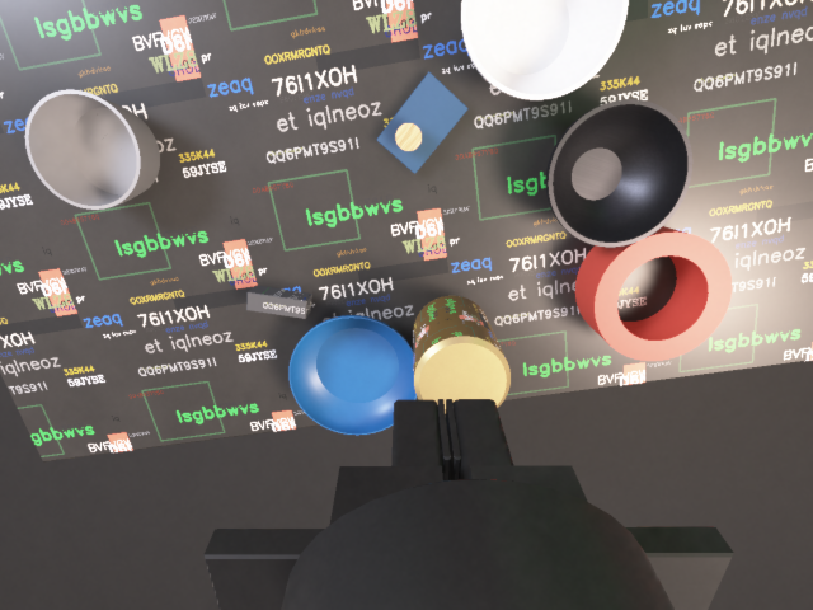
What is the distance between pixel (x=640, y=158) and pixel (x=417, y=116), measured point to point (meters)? 0.19 meters
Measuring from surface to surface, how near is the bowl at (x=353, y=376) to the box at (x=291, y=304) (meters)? 0.01 meters
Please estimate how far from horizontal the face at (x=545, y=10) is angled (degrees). 0°
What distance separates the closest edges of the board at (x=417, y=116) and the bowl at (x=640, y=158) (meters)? 0.08 meters
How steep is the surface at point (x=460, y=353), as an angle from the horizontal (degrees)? 0°
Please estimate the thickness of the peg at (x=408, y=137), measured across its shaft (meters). 0.02 meters
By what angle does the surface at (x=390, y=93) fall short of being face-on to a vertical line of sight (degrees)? 0°
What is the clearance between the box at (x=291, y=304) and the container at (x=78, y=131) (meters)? 0.12 meters
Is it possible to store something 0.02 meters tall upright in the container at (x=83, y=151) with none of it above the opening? yes
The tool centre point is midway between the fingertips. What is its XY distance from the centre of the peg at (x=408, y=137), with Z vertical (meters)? 0.09 meters
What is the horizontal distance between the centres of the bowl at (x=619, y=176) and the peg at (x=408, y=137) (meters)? 0.17 meters
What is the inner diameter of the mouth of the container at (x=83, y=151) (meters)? 0.08 meters
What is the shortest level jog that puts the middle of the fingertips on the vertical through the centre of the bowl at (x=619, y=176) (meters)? 0.16 meters
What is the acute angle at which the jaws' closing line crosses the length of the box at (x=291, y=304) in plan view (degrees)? 9°
